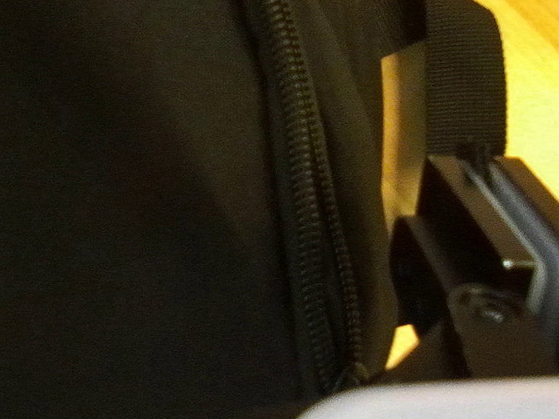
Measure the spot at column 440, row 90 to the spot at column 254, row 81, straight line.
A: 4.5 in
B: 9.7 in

A: 4.5 in

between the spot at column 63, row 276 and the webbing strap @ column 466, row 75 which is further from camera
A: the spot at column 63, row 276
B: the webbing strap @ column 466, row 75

B: the webbing strap @ column 466, row 75

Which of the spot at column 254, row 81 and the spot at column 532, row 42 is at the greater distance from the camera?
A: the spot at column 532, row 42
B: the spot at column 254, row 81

A: the spot at column 532, row 42

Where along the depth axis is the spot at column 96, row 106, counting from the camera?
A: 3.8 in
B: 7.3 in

B: 7.3 in

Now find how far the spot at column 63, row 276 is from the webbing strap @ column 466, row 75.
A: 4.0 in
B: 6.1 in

B: 6.1 in

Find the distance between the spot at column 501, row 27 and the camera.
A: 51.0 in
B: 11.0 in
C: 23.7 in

B: 11.0 in

